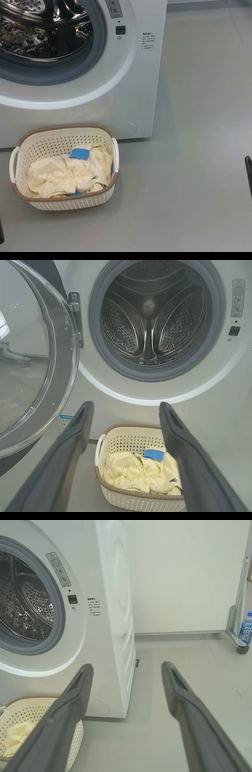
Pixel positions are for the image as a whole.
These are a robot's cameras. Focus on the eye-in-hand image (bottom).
Is the spot at (119, 735) or is the spot at (57, 741) the farther one from the camera?
[A] the spot at (57, 741)
[B] the spot at (119, 735)
[B]
How far would I have to move to get from the spot at (121, 543) to the spot at (126, 598) in a straight line?
[A] 0.18 m
[B] 0.12 m
[A]
How far back from the lens is the spot at (157, 581)?
[A] 0.97 m
[B] 1.95 m
[C] 0.48 m
[D] 0.24 m
[A]
Based on this photo, what's the distance between the spot at (175, 734) and the spot at (157, 581)?
[A] 0.76 m
[B] 1.09 m
[A]
Estimate how far from the lens the spot at (121, 543) is.
[A] 0.12 m
[B] 0.56 m
[C] 0.25 m
[B]
